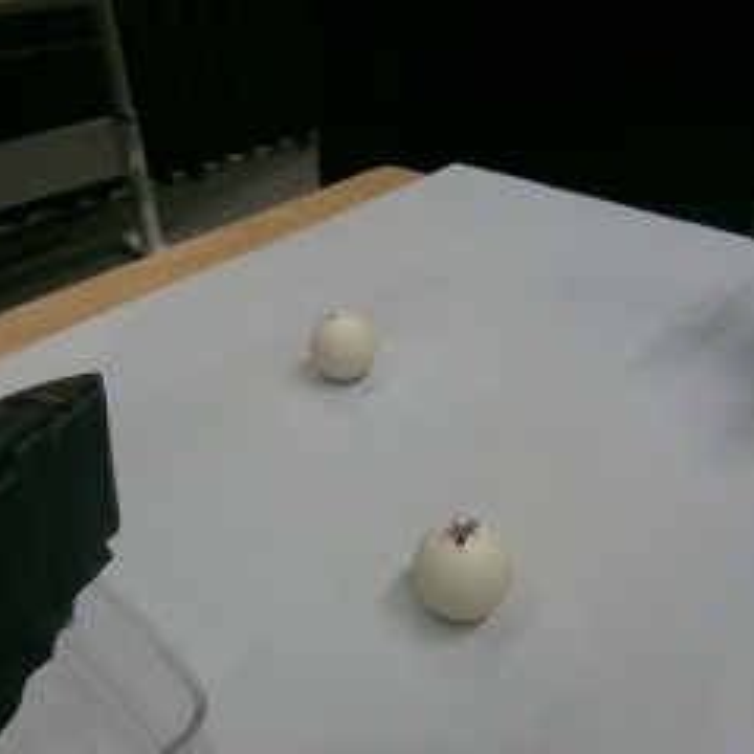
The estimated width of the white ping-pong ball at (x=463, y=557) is 4 cm.
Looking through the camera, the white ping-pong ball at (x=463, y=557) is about 26 cm away.
